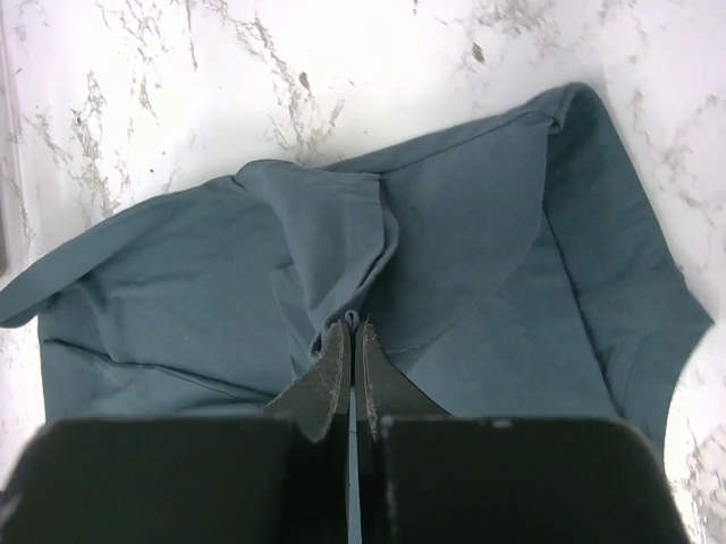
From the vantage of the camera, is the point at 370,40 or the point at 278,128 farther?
the point at 278,128

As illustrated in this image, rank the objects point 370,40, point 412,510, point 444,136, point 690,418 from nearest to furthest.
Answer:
point 412,510, point 690,418, point 444,136, point 370,40

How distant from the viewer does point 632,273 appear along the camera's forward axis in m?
0.23

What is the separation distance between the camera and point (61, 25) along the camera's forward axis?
0.48 meters

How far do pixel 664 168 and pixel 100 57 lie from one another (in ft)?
1.66

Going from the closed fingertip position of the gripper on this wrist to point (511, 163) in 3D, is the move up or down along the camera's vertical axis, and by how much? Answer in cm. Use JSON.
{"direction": "up", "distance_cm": 8.2}

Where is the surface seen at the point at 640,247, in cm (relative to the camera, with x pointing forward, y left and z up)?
(22.6, -14.4, 1.3)

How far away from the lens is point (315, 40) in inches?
12.61

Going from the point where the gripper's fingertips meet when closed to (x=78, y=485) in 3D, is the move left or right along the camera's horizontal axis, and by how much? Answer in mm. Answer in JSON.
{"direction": "left", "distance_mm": 18}

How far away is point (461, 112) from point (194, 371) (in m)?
0.31

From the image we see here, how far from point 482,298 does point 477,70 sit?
13.7cm

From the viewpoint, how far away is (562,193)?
0.24 meters

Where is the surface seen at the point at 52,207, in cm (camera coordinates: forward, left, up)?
(50.6, 35.6, 7.5)

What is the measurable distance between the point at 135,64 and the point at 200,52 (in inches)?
3.55

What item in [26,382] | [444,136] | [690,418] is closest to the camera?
[690,418]

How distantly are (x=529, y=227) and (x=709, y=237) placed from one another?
8.4 centimetres

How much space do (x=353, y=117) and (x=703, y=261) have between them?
0.730 feet

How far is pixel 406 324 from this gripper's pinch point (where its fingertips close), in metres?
0.10

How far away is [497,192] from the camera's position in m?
0.25

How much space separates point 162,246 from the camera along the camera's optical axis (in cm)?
39.9

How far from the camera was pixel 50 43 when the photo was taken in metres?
0.49

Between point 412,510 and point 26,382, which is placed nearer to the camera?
point 412,510

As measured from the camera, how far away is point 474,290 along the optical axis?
0.26 metres

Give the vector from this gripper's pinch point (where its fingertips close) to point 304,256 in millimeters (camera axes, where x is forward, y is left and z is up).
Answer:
(117, 32, 31)

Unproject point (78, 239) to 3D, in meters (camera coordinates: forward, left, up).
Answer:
(0.407, 0.261, 0.031)

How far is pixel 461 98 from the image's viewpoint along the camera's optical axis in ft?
0.89

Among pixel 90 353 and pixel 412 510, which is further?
pixel 90 353
